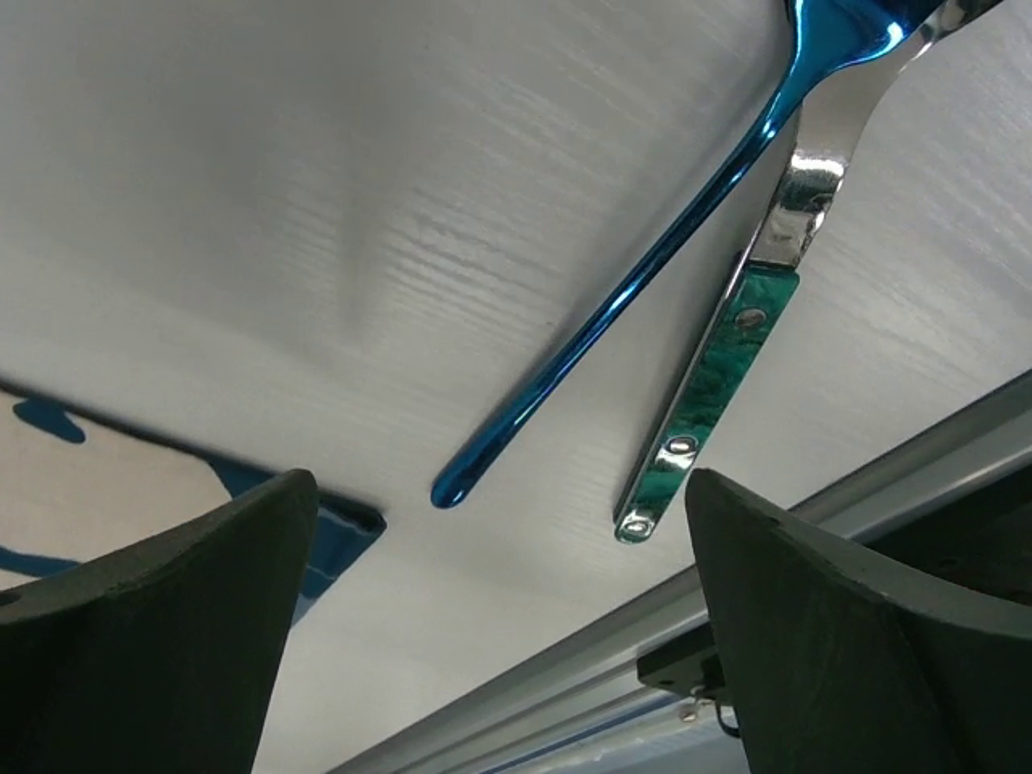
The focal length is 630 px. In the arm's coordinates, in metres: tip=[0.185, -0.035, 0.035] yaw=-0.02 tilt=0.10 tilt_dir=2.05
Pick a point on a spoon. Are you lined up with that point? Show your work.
Spoon: at (836, 33)
Going straight down, the gripper lands at: (506, 395)
Offset right in the image ≈ 0.052 m
Offset up in the image ≈ 0.091 m
Image right, in the arm's axes = (cos(yaw), sin(yaw)) = (cos(-0.02), sin(-0.02)) = (1.000, -0.020)
Image up, in the arm's axes = (-sin(yaw), cos(yaw)) = (0.020, 1.000)
Move = offset right · image right + offset up · image up = 0.052 · (1.000, -0.020) + 0.091 · (0.020, 1.000) = (0.054, 0.090) m
New position = tip + move = (0.185, -0.035) + (0.054, 0.090) = (0.239, 0.055) m
Distance to move = √(0.054² + 0.090²) = 0.105 m
Lined up (within 0.02 m)? 0.105 ≥ 0.02, so no
